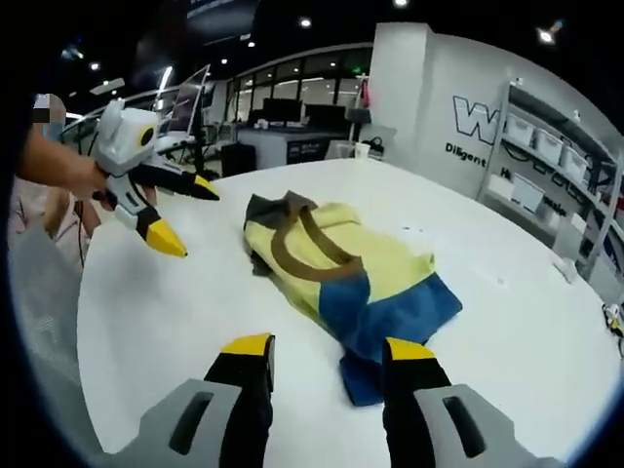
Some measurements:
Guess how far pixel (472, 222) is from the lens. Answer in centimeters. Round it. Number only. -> 49
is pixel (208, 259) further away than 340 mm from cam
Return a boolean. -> false
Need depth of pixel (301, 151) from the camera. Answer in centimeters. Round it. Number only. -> 207
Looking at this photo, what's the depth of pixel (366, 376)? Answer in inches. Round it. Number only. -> 6
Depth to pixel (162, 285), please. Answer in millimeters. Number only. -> 204
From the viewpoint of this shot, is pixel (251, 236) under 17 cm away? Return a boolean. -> false
